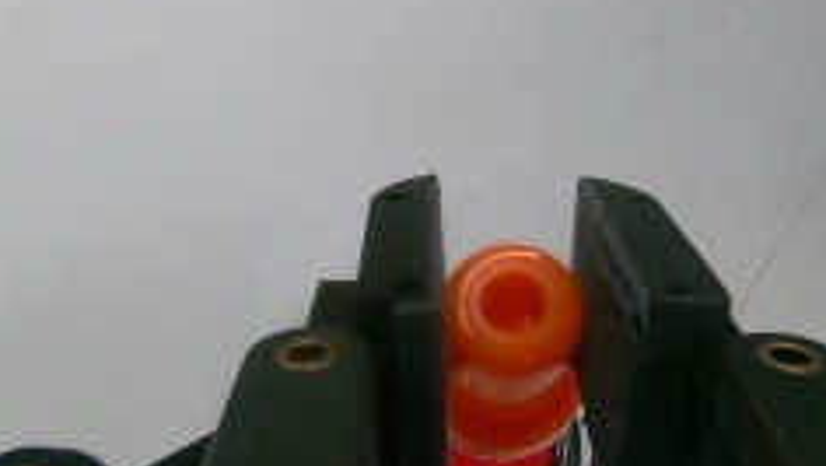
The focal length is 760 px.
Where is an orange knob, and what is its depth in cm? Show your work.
Location: (512, 296)
Endpoints: (514, 247), (514, 457)
Size in the image = 457 - 247 = 210 px
Physical size: about 2.9 cm
Depth = focal length * physical size / size in the image = 760 * 2.9 / 210 = 10.5 cm
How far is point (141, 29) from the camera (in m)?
0.27
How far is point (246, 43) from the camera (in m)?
0.27
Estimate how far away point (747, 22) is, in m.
0.32
